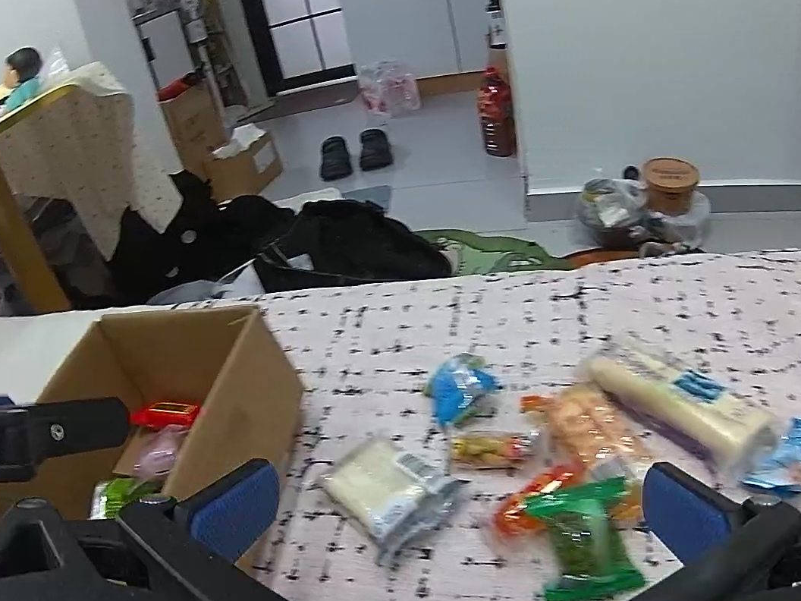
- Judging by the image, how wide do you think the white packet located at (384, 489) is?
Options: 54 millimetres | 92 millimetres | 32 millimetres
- 54 millimetres
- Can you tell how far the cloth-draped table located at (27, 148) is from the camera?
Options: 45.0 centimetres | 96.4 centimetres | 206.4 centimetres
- 96.4 centimetres
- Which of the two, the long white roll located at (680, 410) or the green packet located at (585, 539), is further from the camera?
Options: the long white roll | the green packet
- the long white roll
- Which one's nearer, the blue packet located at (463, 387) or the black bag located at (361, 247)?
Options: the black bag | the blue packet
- the blue packet
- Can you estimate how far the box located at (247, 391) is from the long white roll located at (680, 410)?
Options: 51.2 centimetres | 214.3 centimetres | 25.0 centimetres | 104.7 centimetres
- 25.0 centimetres
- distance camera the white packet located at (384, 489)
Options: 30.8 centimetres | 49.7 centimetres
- 30.8 centimetres
